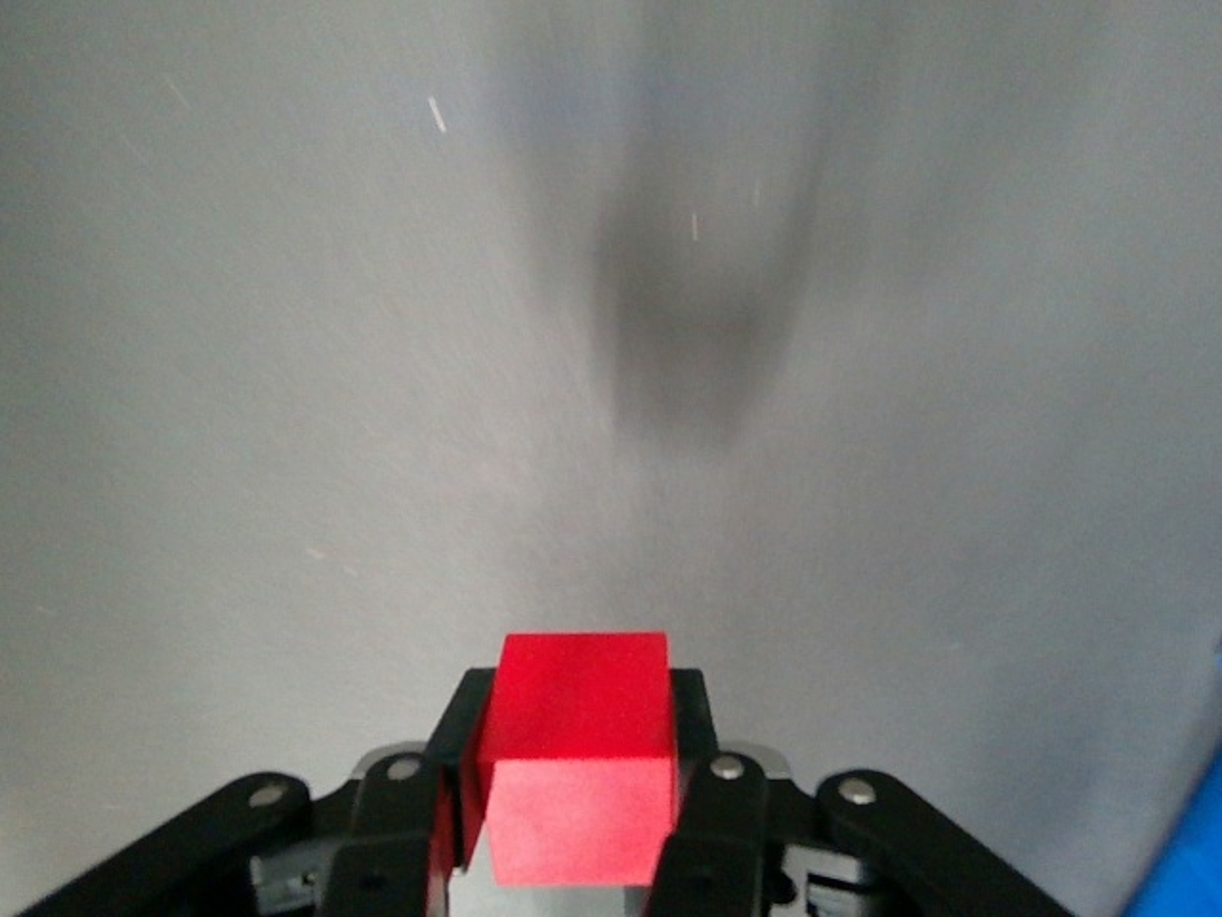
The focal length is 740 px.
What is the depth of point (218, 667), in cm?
26.5
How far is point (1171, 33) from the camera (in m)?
0.17
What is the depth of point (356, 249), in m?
0.19
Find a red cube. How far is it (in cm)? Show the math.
Position in the image: (575, 759)
Edge pixels: (478, 759), (676, 759)
Span in the image = 676 − 478 = 198 px
Real span ≈ 3.4 cm
Distance from the camera = focal length × real span ÷ span in the image = 740 × 3.4 ÷ 198 = 12.7 cm
